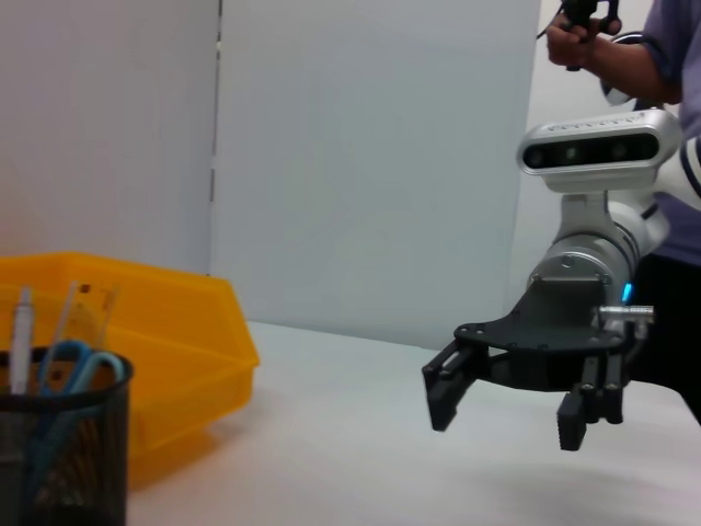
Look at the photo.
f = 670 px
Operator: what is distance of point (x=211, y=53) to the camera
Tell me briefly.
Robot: Close to 85.9 cm.
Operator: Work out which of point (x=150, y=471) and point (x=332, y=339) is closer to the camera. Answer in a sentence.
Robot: Point (x=150, y=471) is in front.
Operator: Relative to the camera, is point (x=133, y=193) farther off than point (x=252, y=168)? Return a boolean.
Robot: false
